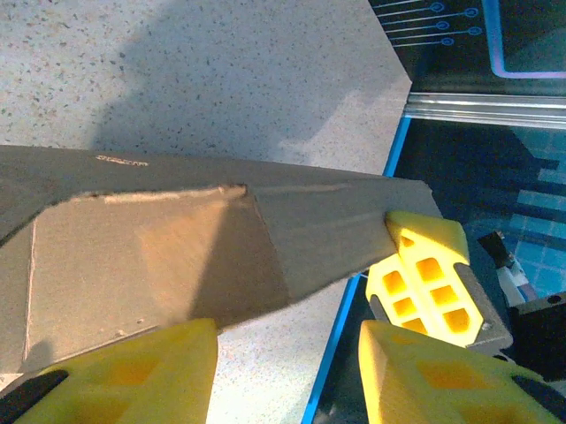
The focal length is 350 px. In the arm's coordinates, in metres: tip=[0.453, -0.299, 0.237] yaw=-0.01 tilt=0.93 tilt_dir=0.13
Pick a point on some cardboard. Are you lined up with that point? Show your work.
Cardboard: pixel (250, 253)
Spot straight below the gripper: (19, 192)
Error right in the image ≈ 0.002 m
Error up in the image ≈ 0.021 m (measured parallel to the ground, though from here the point appears below the landing spot)
Image right, in the arm's axes = (cos(yaw), sin(yaw)) = (cos(-0.01), sin(-0.01)) = (1.000, -0.010)
Image up, in the arm's axes = (-sin(yaw), cos(yaw)) = (0.010, 1.000)
Move = error right × image right + error up × image up = 0.002 × (1.000, -0.010) + 0.021 × (0.010, 1.000) = (0.002, 0.021) m
Target = tip + move = (0.453, -0.299) + (0.002, 0.021) = (0.455, -0.278) m
Distance to move = √(0.002² + 0.021²) = 0.021 m
Lined up (within 0.02 m)? 0.021 ≥ 0.02, so no
